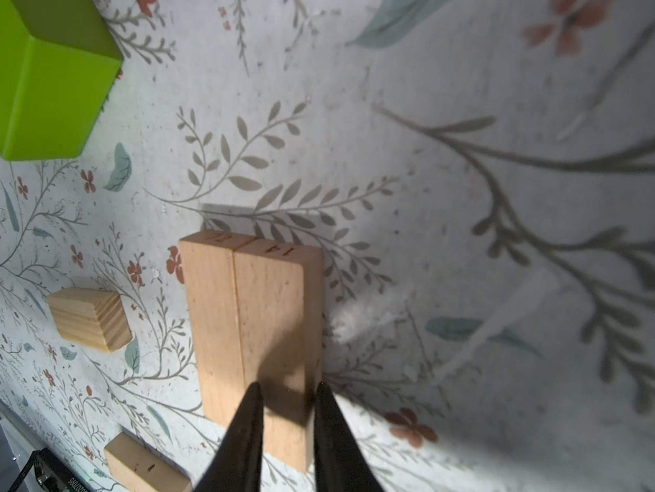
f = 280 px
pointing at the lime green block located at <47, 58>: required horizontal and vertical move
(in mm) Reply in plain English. Needs 76 millimetres left and 96 millimetres up to point at the lime green block located at <47, 58>.
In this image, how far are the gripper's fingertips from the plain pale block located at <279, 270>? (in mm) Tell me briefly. I estimate 45 millimetres.
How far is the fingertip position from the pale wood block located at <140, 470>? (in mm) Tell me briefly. My estimate: 161 millimetres.
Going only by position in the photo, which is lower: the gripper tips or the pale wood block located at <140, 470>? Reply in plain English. In the photo, the pale wood block located at <140, 470> appears lower than the gripper tips.
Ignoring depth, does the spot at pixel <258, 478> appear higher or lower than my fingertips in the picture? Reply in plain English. The spot at pixel <258, 478> is lower in the picture.
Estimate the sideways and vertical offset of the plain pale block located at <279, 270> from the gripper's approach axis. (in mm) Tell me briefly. It's 2 millimetres left and 44 millimetres up.
